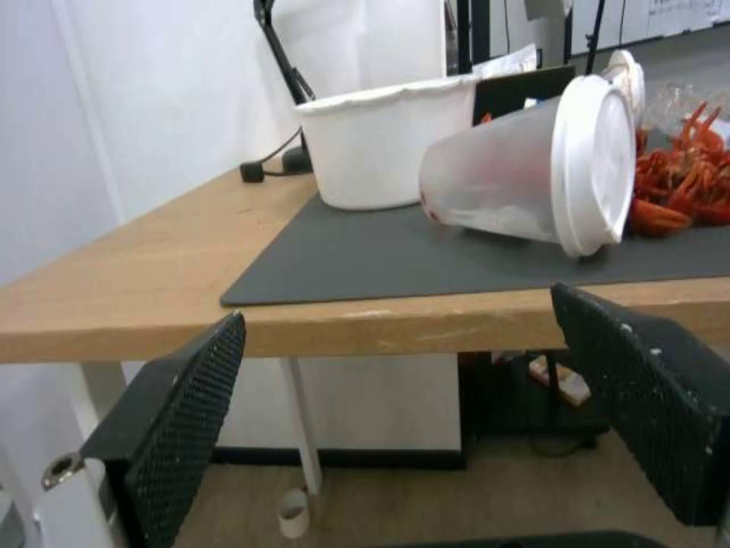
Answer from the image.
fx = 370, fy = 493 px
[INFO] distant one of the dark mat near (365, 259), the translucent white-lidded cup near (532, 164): the dark mat
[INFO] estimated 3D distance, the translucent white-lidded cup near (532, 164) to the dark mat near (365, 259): 14 cm
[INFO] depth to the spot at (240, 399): 119 cm
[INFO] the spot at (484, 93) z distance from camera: 67 cm
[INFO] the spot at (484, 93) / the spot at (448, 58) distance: 14 cm
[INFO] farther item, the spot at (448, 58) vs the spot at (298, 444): the spot at (298, 444)
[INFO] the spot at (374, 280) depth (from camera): 28 cm
